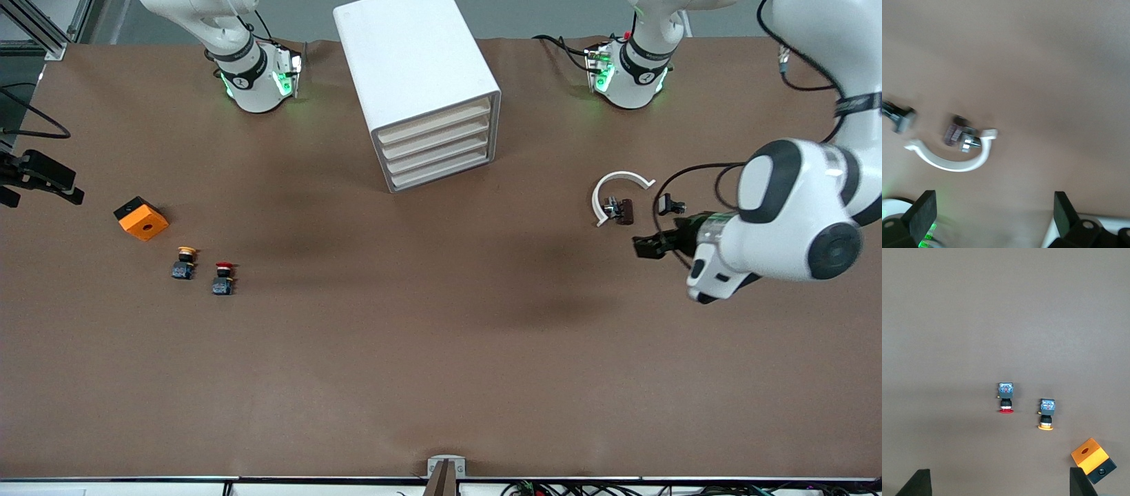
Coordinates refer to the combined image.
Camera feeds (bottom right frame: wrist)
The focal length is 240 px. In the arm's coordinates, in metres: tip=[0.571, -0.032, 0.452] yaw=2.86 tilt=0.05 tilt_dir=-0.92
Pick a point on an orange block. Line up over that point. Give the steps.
Orange block: at (1092, 458)
Spot straight below the gripper: (1016, 394)
Error right in the image ≈ 0.178 m
Error up in the image ≈ -0.146 m
Image right, in the arm's axes = (cos(yaw), sin(yaw)) = (cos(2.86), sin(2.86)) = (-0.961, 0.278)
Image up, in the arm's axes = (-sin(yaw), cos(yaw)) = (-0.278, -0.961)
Move = error right × image right + error up × image up = 0.178 × (-0.961, 0.278) + (-0.146) × (-0.278, -0.961) = (-0.130, 0.190) m
New position = tip + move = (0.571, -0.032) + (-0.130, 0.190) = (0.441, 0.158) m
Distance to move = √((-0.130)² + 0.190²) = 0.230 m
Lined up to begin with (within 0.02 m)? 0.230 ≥ 0.02, so no
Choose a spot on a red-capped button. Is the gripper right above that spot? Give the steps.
Red-capped button: at (1006, 399)
Spot straight below the gripper: (1016, 394)
Error right in the image ≈ -0.026 m
Error up in the image ≈ -0.010 m
Image right, in the arm's axes = (cos(yaw), sin(yaw)) = (cos(2.86), sin(2.86)) = (-0.961, 0.278)
Image up, in the arm's axes = (-sin(yaw), cos(yaw)) = (-0.278, -0.961)
Move = error right × image right + error up × image up = -0.026 × (-0.961, 0.278) + (-0.010) × (-0.278, -0.961) = (0.028, 0.002) m
New position = tip + move = (0.571, -0.032) + (0.028, 0.002) = (0.599, -0.030) m
Distance to move = √(0.028² + 0.002²) = 0.028 m
Lined up (within 0.02 m)? 0.028 ≥ 0.02, so no
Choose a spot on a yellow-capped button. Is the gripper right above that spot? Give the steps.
Yellow-capped button: at (1047, 415)
Spot straight below the gripper: (1016, 394)
Error right in the image ≈ 0.076 m
Error up in the image ≈ -0.052 m
Image right, in the arm's axes = (cos(yaw), sin(yaw)) = (cos(2.86), sin(2.86)) = (-0.961, 0.278)
Image up, in the arm's axes = (-sin(yaw), cos(yaw)) = (-0.278, -0.961)
Move = error right × image right + error up × image up = 0.076 × (-0.961, 0.278) + (-0.052) × (-0.278, -0.961) = (-0.059, 0.071) m
New position = tip + move = (0.571, -0.032) + (-0.059, 0.071) = (0.512, 0.039) m
Distance to move = √((-0.059)² + 0.071²) = 0.092 m
Lined up (within 0.02 m)? 0.092 ≥ 0.02, so no
